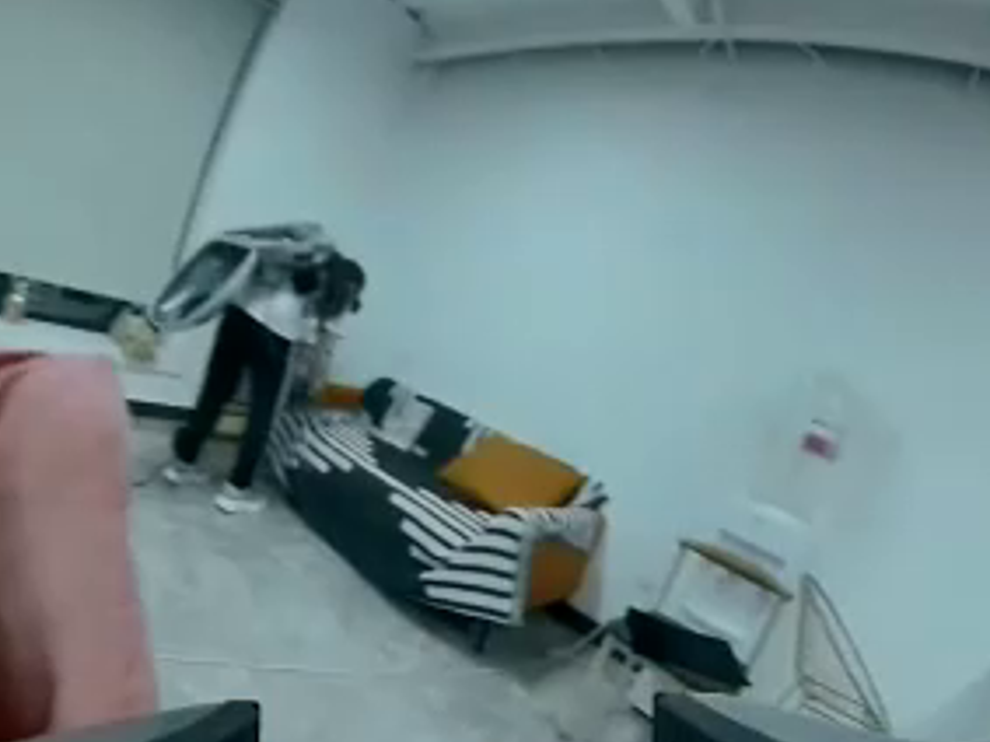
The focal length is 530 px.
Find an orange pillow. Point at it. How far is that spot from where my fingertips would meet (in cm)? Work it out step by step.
Where the fingertips would meet: at (513, 675), depth ≈ 11.0 cm
Orange pillow: at (501, 470), depth ≈ 227.6 cm
Forward = object depth − fingertip depth = 227.6 − 11.0 = 216.6 cm
Right of the fingertips ≈ 10.0 cm
Down from the fingertips ≈ 11.6 cm
Total distance = √(forward² + right² + down²) = √(216.6² + 10.0² + 11.6²) = 217.1 cm
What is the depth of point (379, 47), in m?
2.898
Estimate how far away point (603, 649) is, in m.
1.458
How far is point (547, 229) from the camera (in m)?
2.517
